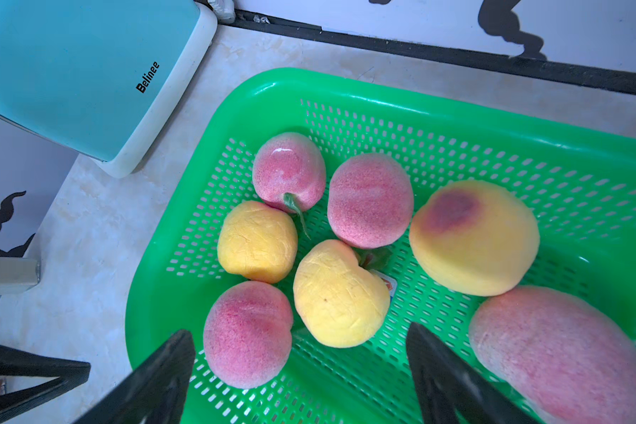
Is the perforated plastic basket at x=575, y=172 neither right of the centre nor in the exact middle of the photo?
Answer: No.
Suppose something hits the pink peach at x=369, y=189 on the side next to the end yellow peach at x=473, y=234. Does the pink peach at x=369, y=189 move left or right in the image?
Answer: Left.
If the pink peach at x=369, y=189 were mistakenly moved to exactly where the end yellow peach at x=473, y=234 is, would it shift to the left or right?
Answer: Right.
